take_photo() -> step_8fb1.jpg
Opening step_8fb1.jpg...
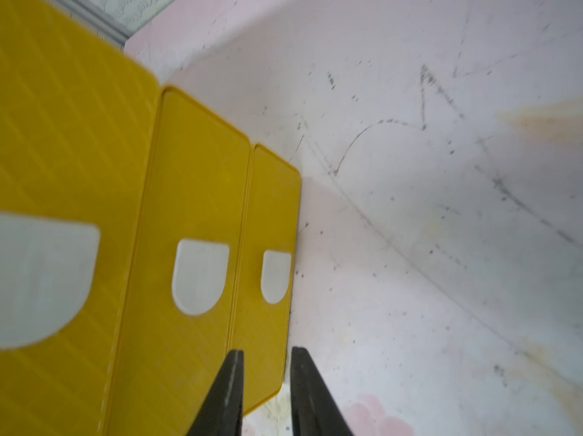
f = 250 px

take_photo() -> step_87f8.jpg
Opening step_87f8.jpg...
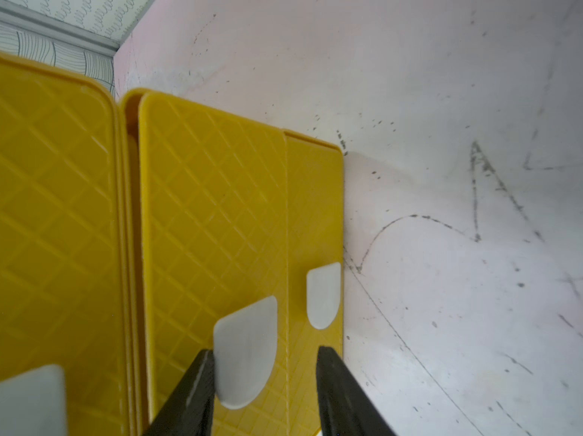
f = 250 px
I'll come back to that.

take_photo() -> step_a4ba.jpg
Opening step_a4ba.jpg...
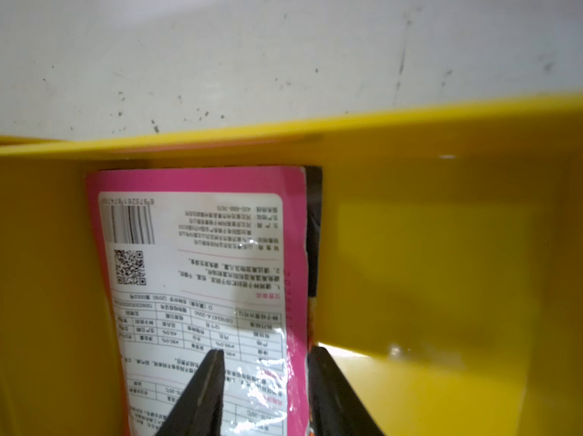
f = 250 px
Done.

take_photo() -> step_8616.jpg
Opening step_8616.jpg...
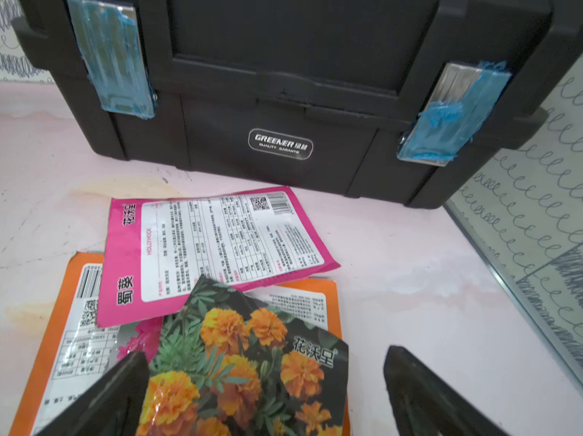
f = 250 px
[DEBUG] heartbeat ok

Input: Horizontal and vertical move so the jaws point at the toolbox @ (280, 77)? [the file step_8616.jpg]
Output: Right 0.4 inches, up 3.6 inches.
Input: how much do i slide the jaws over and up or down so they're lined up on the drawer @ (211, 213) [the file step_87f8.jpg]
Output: Left 0.9 inches, up 1.8 inches.
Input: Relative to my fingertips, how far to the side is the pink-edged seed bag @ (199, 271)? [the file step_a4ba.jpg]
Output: Left 1.1 inches.
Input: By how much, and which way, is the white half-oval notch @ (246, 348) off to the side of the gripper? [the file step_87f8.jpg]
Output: Left 0.3 inches.
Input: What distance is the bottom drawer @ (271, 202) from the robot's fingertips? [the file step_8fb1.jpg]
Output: 5.0 inches.
